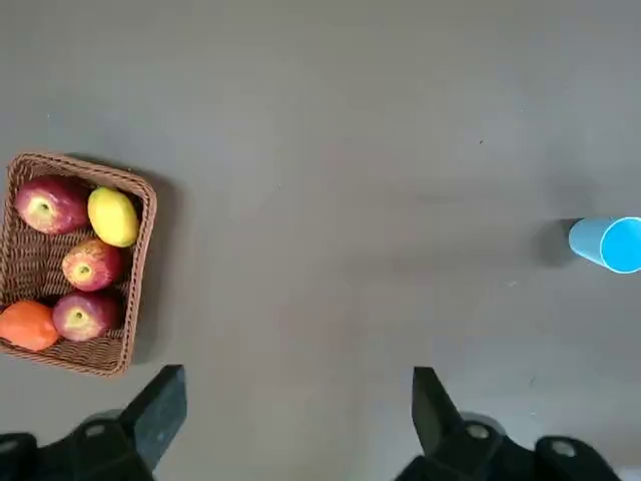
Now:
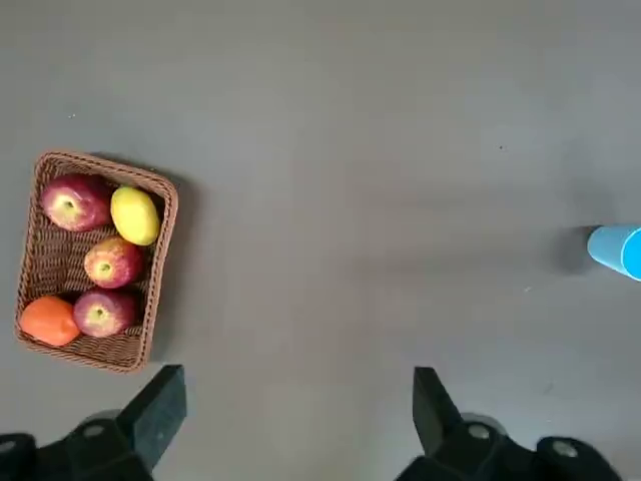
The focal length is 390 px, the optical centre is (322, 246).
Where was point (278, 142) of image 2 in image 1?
[258, 140]
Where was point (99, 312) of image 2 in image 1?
[79, 315]
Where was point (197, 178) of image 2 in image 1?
[177, 178]
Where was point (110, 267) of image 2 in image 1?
[89, 269]
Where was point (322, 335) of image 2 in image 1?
[306, 333]
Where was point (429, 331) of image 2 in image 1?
[413, 327]
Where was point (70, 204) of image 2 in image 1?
[45, 207]
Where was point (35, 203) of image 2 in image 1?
[10, 206]
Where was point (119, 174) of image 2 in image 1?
[96, 175]
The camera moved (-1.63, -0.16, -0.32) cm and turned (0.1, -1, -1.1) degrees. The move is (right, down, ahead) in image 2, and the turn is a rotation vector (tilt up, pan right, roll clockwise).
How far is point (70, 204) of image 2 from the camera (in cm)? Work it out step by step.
Same point in image 1: (45, 207)
Lens distortion: small
Corrected for the turn = (45, 207) rotated by (-0.1, 1, 1.1) degrees = (56, 203)
Parallax in x = 56 − 70 = -14 px
Pixels from centre = 56 − 322 = -266 px
Depth = (focal length × move right − pixels from centre × move ahead) / parallax = (390 × (-1.63) − (-266) × (-0.32)) / (-14) = (-635.7 − 85.12) / (-14) = -720.82 / (-14) = 51.5 cm
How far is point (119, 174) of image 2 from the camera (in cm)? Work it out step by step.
Same point in image 1: (96, 175)
Lens distortion: small
Corrected for the turn = (96, 175) rotated by (-0.1, 1, 1.1) degrees = (106, 172)
Parallax in x = 106 − 119 = -13 px
Pixels from centre = 106 − 322 = -216 px
Depth = (focal length × move right − pixels from centre × move ahead) / parallax = (390 × (-1.63) − (-216) × (-0.32)) / (-13) = (-635.7 − 69.12) / (-13) = -704.82 / (-13) = 54.2 cm
